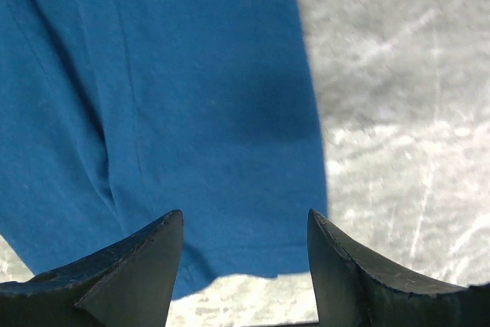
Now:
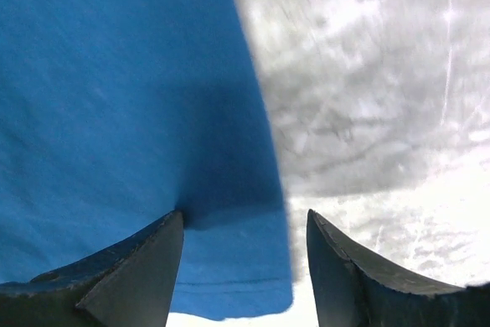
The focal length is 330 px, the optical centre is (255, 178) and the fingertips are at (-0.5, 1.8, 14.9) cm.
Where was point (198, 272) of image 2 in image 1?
[257, 236]
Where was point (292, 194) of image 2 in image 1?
[331, 175]
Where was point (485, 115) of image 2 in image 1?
[464, 116]
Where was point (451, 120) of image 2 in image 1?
[442, 120]
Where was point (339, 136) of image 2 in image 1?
[365, 132]
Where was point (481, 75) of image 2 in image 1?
[459, 90]
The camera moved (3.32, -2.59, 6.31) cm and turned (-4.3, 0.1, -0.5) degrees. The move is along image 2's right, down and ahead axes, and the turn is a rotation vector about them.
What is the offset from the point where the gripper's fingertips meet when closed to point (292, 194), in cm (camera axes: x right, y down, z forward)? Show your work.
In image 1: (331, 175)
Lens distortion: small
With the camera's turn undone = (331, 175) rotated by (4.3, -0.1, 0.5) degrees = (331, 151)
Parallax in y = 151 - 194 = -43 px
Pixels from centre = 151 - 178 = -27 px
Depth = (focal length * move down - pixels from centre * move ahead) / parallax = (330 * (-2.59) - (-27) * 6.31) / (-43) = (-854.7 - (-170.37)) / (-43) = -684.33 / (-43) = 15.9 cm
Right of the camera = (x - centre x) * depth / focal length = (292 - 255) * 15.9 / 330 = 1.8 cm
Down from the camera = (y - centre y) * depth / focal length = (194 - 178) * 15.9 / 330 = 0.8 cm
From the fingertips = (right, down, depth) - fingertips = (1.8, 0.8, 15.9) - (-0.5, 1.8, 14.9) = (2.3, -1.0, 1.0) cm
Between the fingers? maybe
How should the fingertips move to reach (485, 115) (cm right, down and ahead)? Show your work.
In image 1: (464, 116)
Lens distortion: small
With the camera's turn undone = (464, 116) rotated by (4.3, -0.1, 0.5) degrees = (467, 92)
Parallax in y = 92 - 115 = -23 px
Pixels from centre = 92 - 178 = -86 px
Depth = (focal length * move down - pixels from centre * move ahead) / parallax = (330 * (-2.59) - (-86) * 6.31) / (-23) = (-854.7 - (-542.66)) / (-23) = -312.04 / (-23) = 13.6 cm
Right of the camera = (x - centre x) * depth / focal length = (485 - 255) * 13.6 / 330 = 9.5 cm
Down from the camera = (y - centre y) * depth / focal length = (115 - 178) * 13.6 / 330 = -2.6 cm
From the fingertips = (right, down, depth) - fingertips = (9.5, -2.6, 13.6) - (-0.5, 1.8, 14.9) = (10.0, -4.4, -1.3) cm
Between the fingers? no
